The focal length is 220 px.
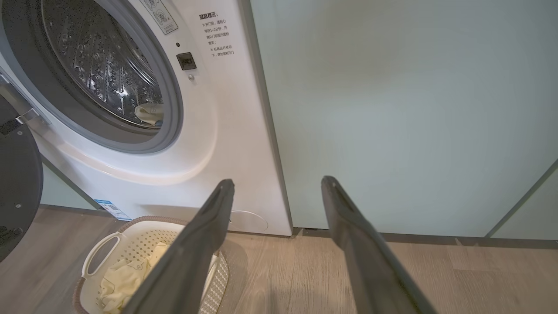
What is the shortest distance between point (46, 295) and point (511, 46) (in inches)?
44.07

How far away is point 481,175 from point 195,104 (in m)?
0.47

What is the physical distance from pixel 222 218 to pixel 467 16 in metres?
0.28

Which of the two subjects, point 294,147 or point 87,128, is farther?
point 87,128

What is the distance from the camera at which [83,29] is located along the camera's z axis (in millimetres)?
366

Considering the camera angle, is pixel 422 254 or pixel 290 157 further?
pixel 422 254

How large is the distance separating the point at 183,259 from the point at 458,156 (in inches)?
15.22

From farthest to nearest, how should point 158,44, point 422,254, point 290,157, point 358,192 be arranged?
1. point 422,254
2. point 358,192
3. point 290,157
4. point 158,44

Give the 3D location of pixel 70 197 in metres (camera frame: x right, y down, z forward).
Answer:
(-0.653, 0.127, 0.641)

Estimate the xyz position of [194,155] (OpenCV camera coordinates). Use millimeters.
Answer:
(-167, -4, 422)

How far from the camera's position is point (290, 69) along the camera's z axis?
0.26 meters

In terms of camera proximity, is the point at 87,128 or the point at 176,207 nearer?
the point at 87,128

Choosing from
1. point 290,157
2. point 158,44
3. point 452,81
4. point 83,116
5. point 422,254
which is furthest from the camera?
point 422,254

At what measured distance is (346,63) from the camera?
0.800ft

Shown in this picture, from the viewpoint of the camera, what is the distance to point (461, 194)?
36.3cm

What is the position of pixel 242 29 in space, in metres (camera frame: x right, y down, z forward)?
(-0.041, -0.144, 0.237)

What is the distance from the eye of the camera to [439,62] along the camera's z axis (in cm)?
22.8

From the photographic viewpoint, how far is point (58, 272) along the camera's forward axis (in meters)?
0.62

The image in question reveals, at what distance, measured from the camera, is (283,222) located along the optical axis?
520 mm

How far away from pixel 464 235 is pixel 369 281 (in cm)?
55.7

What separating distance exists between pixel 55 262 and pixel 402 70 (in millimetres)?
1056

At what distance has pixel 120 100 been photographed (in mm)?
484

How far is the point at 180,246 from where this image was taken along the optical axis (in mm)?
67
